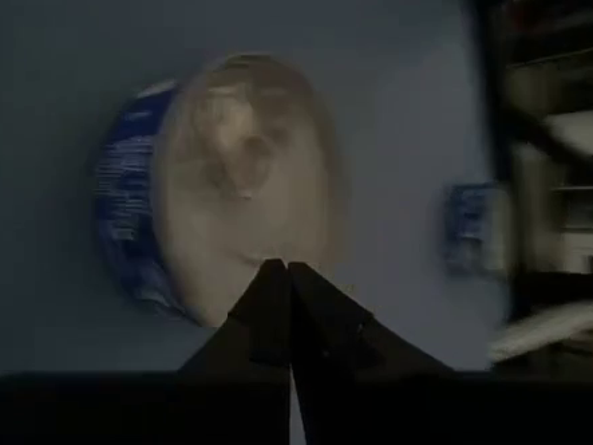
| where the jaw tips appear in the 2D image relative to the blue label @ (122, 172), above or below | Below |
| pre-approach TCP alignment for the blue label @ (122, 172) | Left 4.5 cm, up 2.4 cm |
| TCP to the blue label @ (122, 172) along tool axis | 1.7 cm |
